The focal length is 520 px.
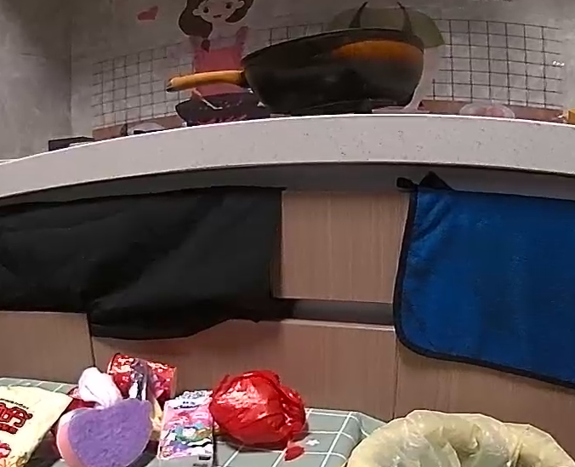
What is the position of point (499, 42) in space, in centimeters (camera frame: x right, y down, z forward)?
(44.5, -44.0, 102.6)

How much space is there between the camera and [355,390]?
603 millimetres

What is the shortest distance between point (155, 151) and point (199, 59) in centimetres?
70.4

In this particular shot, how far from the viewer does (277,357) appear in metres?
0.63

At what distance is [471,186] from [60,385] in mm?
629

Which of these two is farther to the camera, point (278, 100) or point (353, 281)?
point (278, 100)

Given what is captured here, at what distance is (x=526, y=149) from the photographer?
1.638 feet

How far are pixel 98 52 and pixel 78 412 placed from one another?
1.16 meters

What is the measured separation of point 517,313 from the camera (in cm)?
53.0

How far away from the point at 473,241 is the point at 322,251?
0.17m

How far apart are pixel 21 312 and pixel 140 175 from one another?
1.078 feet

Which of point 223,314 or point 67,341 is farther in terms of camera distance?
point 67,341

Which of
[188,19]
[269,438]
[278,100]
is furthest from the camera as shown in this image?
[188,19]

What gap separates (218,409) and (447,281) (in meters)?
0.28

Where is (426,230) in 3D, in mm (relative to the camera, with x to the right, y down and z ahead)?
(149, -8, 553)

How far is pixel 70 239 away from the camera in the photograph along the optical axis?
0.69 m

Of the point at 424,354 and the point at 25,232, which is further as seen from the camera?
the point at 25,232

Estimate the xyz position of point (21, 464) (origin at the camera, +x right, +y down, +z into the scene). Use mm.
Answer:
(-261, 207, 422)

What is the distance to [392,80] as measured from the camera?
0.81m

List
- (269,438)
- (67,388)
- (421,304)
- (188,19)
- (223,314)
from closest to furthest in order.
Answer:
(269,438) < (421,304) < (223,314) < (67,388) < (188,19)

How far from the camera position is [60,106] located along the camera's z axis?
133.5cm

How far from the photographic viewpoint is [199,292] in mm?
619

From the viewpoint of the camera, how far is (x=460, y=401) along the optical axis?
0.56 meters
